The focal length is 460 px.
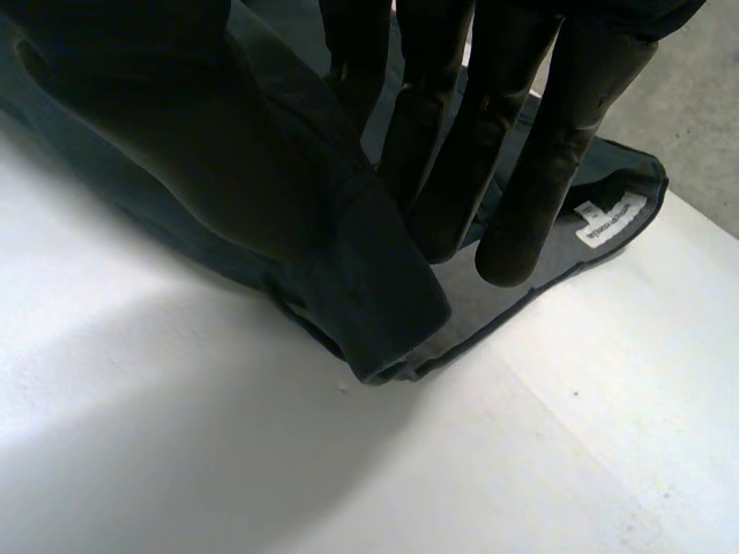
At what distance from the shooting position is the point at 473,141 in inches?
4.74

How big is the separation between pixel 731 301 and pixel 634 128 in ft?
1.050

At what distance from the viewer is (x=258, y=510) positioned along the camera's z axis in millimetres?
116

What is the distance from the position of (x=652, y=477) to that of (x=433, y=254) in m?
0.143

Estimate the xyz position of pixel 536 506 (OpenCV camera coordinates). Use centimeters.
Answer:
(5.7, 7.8, 15.2)

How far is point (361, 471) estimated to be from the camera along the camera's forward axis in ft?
0.442

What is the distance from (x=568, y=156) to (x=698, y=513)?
0.537ft

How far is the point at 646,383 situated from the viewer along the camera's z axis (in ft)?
0.752

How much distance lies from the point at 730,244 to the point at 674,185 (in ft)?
0.345

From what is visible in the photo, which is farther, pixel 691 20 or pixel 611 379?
pixel 691 20

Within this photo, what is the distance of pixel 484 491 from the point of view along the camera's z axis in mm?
147

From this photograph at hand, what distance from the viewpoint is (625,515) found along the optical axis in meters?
0.164

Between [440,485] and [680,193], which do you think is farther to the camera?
[680,193]

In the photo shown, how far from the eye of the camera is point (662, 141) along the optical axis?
590mm

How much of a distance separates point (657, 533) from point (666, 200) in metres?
0.508

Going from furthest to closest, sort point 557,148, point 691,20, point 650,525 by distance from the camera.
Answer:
point 691,20, point 650,525, point 557,148

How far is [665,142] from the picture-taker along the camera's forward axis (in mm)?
587

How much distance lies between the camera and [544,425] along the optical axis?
178 mm

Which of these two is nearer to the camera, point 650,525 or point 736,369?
point 650,525

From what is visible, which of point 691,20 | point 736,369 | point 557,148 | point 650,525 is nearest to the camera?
point 557,148

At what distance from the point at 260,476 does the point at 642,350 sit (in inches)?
8.88

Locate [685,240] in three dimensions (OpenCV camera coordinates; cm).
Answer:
(32.8, -3.3, 46.1)

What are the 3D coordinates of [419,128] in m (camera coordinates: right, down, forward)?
(0.015, -0.041, 0.128)
